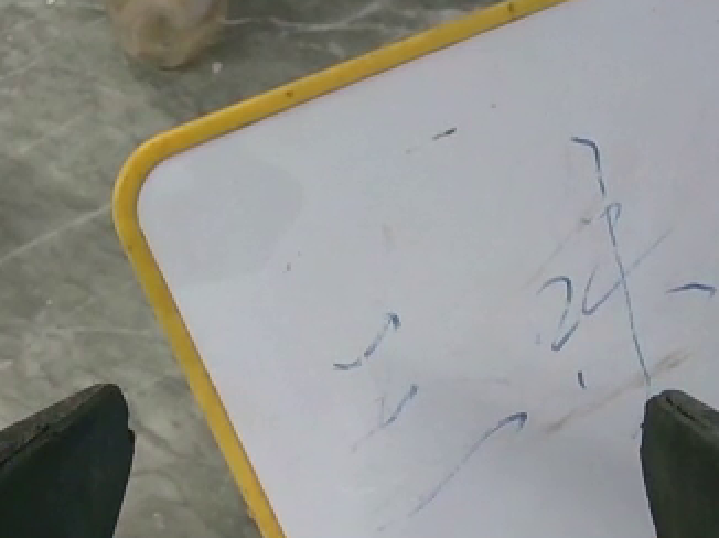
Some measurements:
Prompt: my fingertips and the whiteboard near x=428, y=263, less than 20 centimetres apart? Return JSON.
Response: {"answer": true}

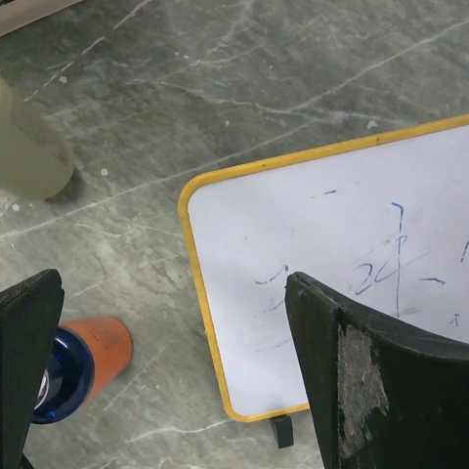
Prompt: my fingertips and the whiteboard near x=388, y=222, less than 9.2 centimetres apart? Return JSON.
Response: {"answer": false}

